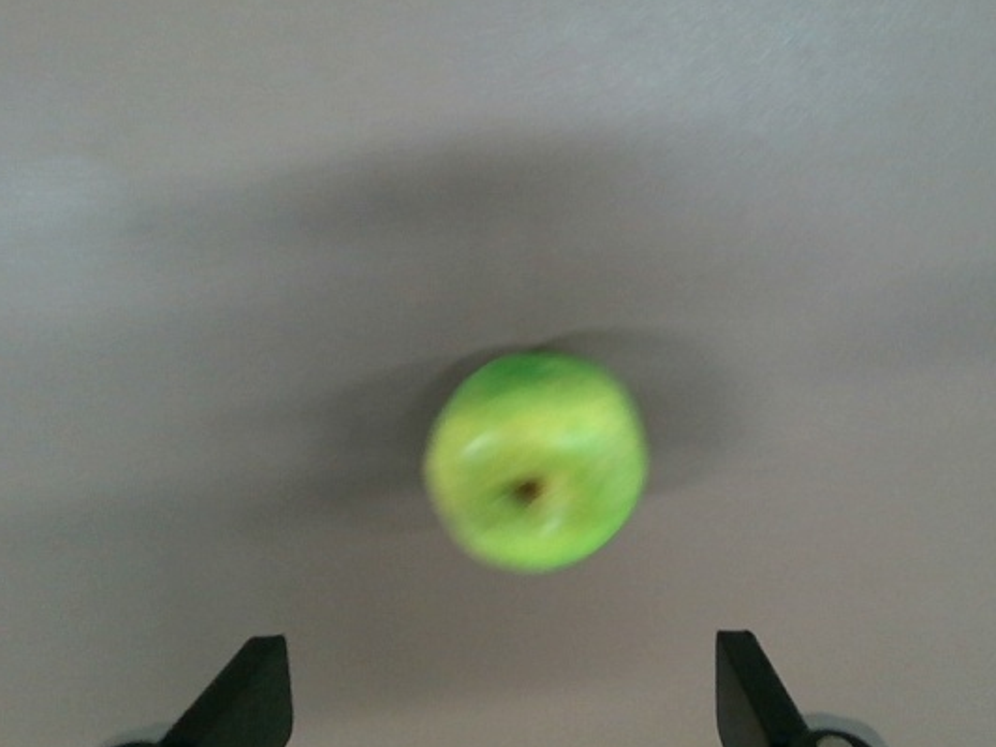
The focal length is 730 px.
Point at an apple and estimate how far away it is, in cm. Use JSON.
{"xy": [536, 450], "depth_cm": 26.0}
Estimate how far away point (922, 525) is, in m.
0.329
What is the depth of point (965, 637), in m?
0.349
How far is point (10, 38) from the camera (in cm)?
27.7
